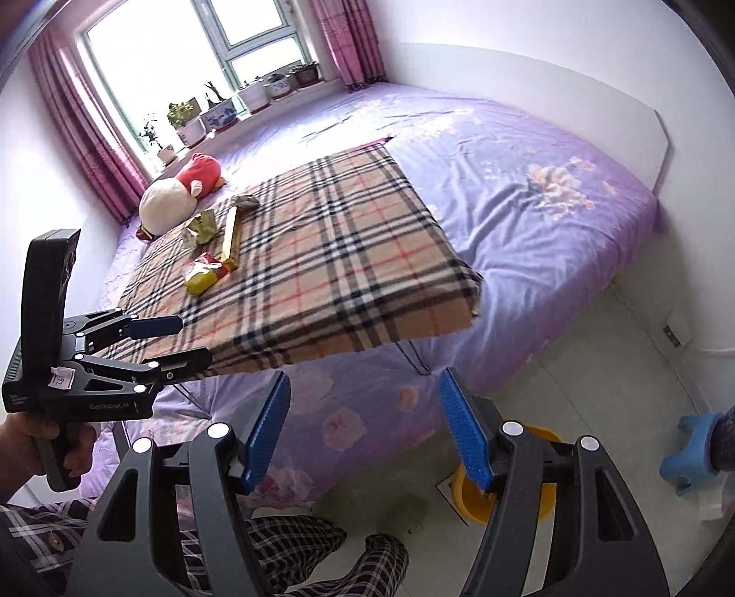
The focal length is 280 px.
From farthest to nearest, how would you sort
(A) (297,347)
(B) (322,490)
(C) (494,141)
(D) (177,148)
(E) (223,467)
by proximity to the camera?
(D) (177,148)
(C) (494,141)
(B) (322,490)
(A) (297,347)
(E) (223,467)

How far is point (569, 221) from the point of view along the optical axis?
1.746 ft

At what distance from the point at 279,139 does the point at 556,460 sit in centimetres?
169.4

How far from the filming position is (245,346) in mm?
238

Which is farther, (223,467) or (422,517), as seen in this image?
(422,517)

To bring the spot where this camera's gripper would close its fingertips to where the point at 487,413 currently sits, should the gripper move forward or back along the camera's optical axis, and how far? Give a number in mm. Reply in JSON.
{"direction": "back", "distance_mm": 42}

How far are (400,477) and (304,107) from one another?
2096 mm

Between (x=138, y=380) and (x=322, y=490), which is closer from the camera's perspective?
(x=138, y=380)

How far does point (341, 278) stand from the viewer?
25.1 cm

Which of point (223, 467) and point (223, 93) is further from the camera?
point (223, 93)

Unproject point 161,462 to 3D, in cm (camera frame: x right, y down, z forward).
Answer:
(-6.5, 5.1, 6.1)

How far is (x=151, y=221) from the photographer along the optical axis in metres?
0.987

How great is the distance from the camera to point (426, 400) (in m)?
0.440

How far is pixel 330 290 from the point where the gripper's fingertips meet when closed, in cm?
13.1

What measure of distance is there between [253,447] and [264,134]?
186.5cm

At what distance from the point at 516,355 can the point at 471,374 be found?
4.06 inches

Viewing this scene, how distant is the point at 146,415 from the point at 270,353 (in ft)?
0.443

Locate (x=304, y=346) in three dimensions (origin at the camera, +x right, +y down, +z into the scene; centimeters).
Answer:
(-5.3, 3.8, 23.8)

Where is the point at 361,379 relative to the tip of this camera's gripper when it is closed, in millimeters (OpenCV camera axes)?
(-10, 92, 334)

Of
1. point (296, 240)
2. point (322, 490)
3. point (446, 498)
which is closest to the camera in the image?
point (296, 240)

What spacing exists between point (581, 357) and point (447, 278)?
93.7 cm

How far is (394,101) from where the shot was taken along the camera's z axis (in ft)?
4.255

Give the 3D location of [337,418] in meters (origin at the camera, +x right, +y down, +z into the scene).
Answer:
(-0.048, 0.189, 0.434)

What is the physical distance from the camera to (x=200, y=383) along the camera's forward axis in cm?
55.5

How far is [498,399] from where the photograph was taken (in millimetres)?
810

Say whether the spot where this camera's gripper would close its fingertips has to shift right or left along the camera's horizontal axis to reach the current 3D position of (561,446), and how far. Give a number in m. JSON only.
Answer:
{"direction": "right", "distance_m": 0.066}

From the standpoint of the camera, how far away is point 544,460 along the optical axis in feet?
0.213
